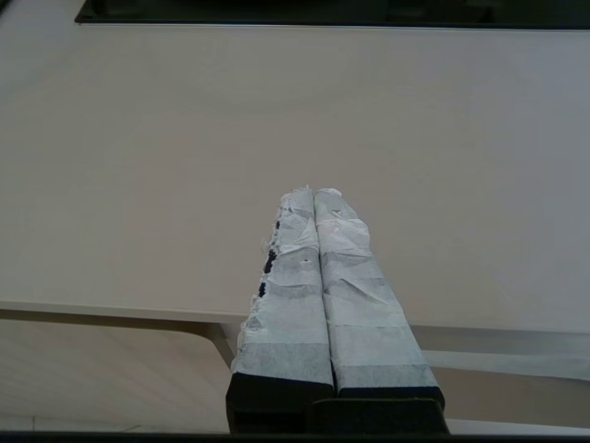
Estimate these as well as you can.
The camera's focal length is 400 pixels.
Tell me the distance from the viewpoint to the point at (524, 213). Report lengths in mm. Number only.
265

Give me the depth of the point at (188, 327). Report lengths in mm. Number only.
228

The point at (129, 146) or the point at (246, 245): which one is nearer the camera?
point at (246, 245)

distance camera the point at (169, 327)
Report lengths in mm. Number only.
228

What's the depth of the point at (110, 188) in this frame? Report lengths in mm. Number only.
277

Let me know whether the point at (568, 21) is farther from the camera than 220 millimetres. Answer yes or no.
yes

